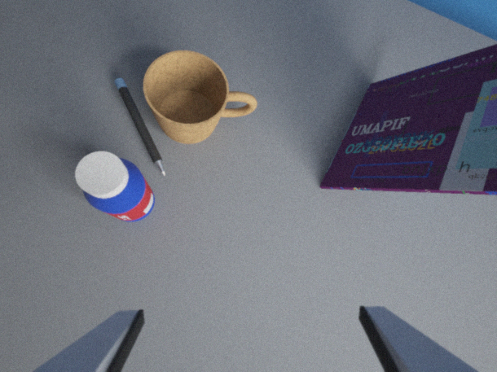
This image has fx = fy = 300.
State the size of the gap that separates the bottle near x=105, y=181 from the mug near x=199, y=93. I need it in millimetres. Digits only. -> 51
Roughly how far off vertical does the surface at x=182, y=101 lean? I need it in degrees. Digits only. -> 90
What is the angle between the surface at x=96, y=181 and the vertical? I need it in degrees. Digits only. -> 90
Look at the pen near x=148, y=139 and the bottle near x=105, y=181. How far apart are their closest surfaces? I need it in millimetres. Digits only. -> 19
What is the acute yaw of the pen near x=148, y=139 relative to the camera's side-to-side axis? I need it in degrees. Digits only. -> 62
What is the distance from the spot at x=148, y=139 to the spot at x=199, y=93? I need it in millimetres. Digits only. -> 82
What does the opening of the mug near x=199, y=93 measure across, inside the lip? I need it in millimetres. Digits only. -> 75
